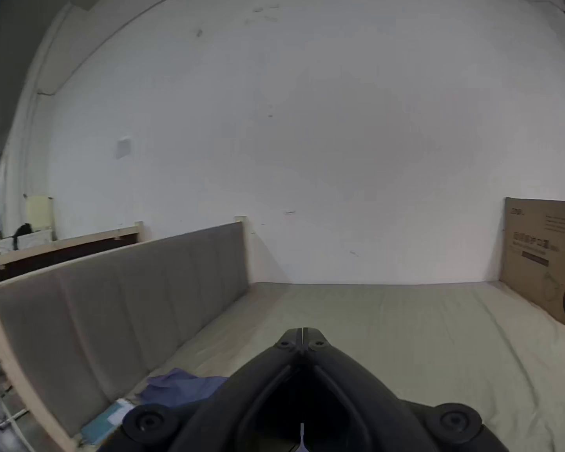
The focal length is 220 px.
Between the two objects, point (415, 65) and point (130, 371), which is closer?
point (130, 371)

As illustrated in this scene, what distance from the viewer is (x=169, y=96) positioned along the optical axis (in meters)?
1.301

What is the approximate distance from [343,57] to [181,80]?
42.37 inches

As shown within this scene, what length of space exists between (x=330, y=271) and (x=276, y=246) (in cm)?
32.6

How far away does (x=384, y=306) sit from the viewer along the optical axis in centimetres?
82.4

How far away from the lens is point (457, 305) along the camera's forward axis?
27.79 inches

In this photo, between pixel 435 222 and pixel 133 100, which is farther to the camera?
pixel 133 100

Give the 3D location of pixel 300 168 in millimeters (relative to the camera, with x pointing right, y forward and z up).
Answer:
(89, 1128, 300)

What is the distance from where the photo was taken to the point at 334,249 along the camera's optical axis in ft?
3.694

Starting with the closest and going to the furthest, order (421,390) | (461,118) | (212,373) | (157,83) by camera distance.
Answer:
(421,390)
(212,373)
(461,118)
(157,83)

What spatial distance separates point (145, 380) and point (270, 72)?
149.2cm

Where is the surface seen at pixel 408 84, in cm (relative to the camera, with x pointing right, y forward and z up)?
(64.9, 91.0, 77.8)

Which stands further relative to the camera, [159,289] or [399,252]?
[399,252]

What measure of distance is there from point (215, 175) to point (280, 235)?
52.3 cm

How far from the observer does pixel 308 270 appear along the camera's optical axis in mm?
1174

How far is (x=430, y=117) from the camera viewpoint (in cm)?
90.5

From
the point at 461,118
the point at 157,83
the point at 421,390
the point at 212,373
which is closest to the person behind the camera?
the point at 421,390

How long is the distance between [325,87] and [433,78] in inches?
24.49

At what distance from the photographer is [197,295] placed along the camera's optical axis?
29.31 inches

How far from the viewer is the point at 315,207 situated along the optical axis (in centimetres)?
113.0

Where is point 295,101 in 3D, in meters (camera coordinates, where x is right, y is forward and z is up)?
(0.057, 1.092, 0.676)

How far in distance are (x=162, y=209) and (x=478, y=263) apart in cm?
201.0

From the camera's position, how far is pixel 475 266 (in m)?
0.913
